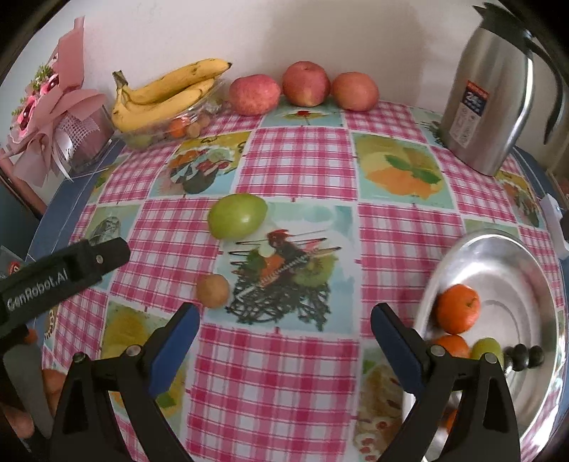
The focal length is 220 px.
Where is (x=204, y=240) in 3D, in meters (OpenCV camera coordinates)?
(-0.075, -0.004, 0.199)

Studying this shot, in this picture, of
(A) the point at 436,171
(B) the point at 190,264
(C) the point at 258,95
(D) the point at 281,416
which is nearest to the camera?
(D) the point at 281,416

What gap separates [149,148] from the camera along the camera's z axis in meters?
0.298

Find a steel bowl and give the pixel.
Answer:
(526, 263)

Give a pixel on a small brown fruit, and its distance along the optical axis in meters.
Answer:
[212, 290], 0.153 meters

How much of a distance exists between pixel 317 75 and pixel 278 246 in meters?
0.268

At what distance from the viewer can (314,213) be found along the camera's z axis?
20.0 cm

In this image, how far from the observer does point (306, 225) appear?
0.638 ft

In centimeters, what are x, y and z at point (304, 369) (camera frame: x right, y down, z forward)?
(1.5, 9.0, 14.0)

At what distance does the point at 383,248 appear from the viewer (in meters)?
0.176

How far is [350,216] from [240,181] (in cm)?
12.2

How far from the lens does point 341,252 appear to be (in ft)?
0.587

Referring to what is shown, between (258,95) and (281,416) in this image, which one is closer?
(281,416)

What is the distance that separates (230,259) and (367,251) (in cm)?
11.8

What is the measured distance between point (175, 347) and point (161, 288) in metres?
0.121

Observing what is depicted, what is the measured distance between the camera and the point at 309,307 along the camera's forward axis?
16.1 cm

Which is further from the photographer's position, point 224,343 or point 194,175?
point 194,175

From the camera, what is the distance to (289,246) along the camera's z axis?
0.187m

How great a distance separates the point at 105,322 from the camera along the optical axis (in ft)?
0.541

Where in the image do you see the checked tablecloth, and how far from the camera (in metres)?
[302, 164], 0.228 metres

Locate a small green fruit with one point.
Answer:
(487,350)
